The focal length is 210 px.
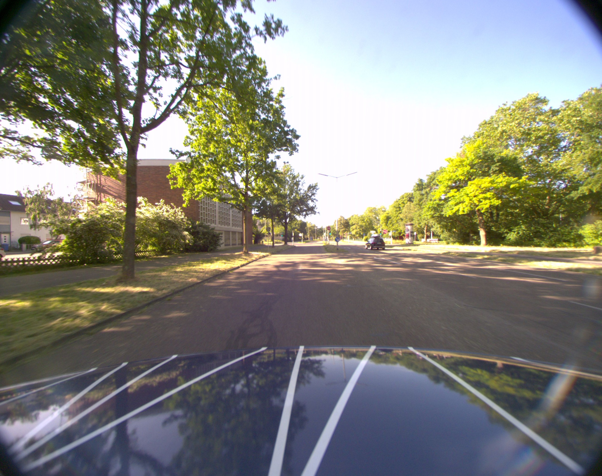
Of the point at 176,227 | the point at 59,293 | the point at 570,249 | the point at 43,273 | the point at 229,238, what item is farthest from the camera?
the point at 229,238

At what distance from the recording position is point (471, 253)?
63.2ft

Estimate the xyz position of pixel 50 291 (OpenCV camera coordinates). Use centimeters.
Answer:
(-805, 163, 677)

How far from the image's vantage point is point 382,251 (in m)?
25.5

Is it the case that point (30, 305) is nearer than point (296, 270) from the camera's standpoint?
Yes

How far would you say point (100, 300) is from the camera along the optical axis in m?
5.58

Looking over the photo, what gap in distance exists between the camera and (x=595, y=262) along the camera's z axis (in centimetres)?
1223

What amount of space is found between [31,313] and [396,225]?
85.3 metres

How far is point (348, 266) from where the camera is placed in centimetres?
1187

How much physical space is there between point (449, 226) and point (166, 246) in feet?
142

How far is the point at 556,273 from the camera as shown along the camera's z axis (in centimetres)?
994

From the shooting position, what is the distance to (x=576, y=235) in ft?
65.1

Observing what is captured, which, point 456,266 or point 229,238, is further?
point 229,238

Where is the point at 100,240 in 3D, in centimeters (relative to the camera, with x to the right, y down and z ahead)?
(-1189, 0, 1246)

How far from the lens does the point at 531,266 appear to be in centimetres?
1182

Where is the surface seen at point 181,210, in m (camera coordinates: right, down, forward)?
(-11.64, -2.89, 20.29)

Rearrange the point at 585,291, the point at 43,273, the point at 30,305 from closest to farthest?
the point at 30,305 < the point at 585,291 < the point at 43,273

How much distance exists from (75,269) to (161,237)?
22.1 ft

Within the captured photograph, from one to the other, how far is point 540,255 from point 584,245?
8.66m

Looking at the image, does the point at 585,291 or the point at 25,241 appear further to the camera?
the point at 25,241

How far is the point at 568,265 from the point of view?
11244mm

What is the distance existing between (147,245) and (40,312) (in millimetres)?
12396

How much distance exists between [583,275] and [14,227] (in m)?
64.4
